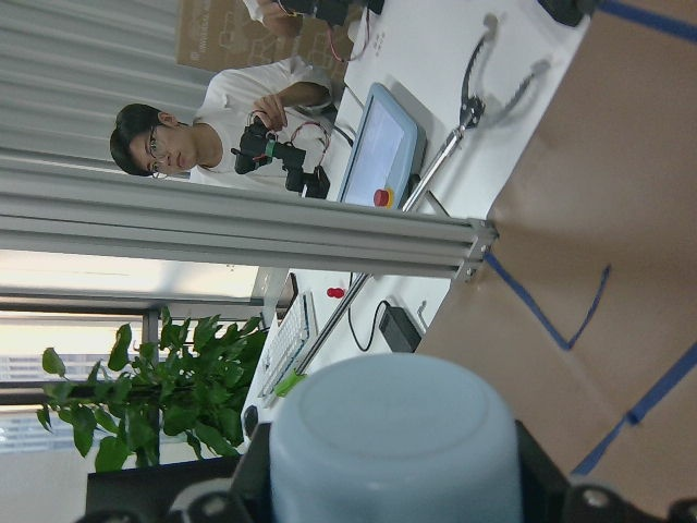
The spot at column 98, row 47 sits 286 cm from the camera.
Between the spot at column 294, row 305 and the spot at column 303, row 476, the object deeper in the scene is the spot at column 294, row 305.
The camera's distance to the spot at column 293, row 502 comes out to 11 cm.
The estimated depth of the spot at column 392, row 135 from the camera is 83 cm.
